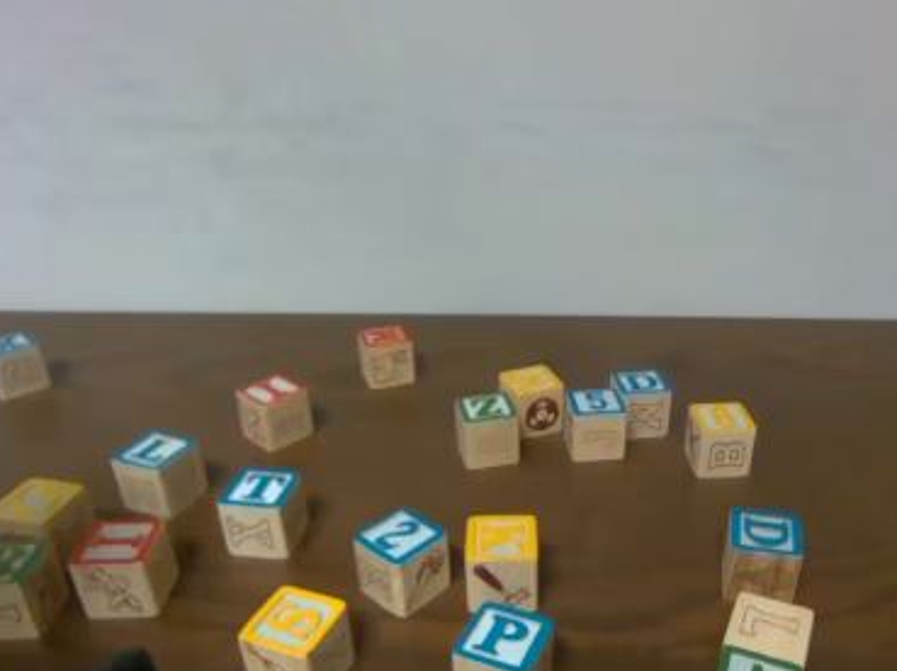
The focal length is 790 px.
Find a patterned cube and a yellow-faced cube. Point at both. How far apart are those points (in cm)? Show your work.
Patterned cube: pixel (399, 545), depth ≈ 33.5 cm
Yellow-faced cube: pixel (718, 436), depth ≈ 42.7 cm
Gap in the image plane ≈ 16.1 cm
Depth gap = 42.7 - 33.5 = 9.2 cm
Straight-line distance = sqrt(gap in the image plane^2 + depth gap^2) = sqrt(16.1^2 + 9.2^2) = 18.5 cm
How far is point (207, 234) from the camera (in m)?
0.59
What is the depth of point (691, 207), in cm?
59.1
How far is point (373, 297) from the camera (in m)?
0.62
